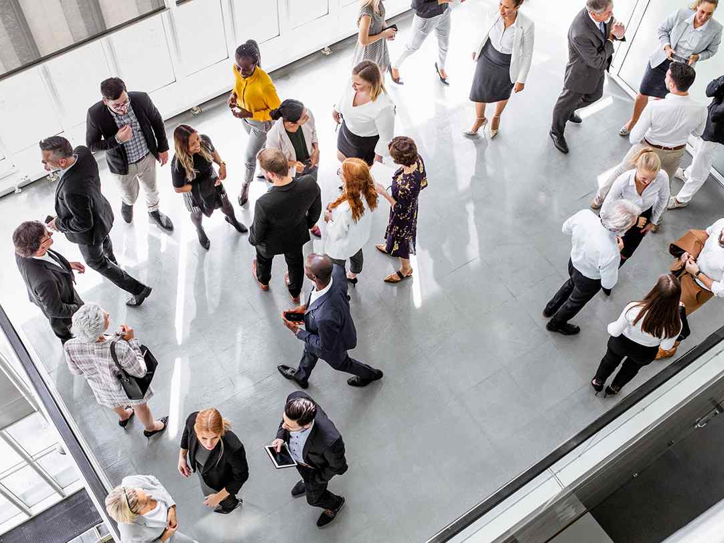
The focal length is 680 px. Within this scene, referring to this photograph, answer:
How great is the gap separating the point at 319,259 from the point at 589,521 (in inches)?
134

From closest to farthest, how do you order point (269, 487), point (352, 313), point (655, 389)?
point (655, 389) → point (269, 487) → point (352, 313)

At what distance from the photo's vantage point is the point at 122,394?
16.4 ft

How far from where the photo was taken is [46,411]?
4.95 meters

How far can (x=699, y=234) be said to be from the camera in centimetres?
561

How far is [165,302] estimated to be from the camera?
6.35m

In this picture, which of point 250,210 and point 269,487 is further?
point 250,210

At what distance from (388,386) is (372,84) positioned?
260 cm

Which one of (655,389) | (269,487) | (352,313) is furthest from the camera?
(352,313)

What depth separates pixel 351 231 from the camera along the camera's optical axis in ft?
17.8

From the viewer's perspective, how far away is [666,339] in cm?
494

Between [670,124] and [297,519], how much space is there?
4.66 metres

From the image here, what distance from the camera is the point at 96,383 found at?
4.99 meters

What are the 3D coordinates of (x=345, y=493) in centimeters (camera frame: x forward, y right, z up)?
(533, -13, -175)

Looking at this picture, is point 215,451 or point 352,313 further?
point 352,313

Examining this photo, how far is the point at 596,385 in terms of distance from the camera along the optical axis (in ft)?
19.1

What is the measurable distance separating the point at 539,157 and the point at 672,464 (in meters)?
3.42

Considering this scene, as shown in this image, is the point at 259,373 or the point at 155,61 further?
the point at 155,61

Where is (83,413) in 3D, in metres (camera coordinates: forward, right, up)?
(5.72, -2.38, -1.21)

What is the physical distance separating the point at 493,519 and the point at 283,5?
627cm

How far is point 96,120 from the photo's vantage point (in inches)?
221

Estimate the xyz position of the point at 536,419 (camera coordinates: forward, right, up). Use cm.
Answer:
(574, 147, -125)

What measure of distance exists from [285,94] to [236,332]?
3294 mm
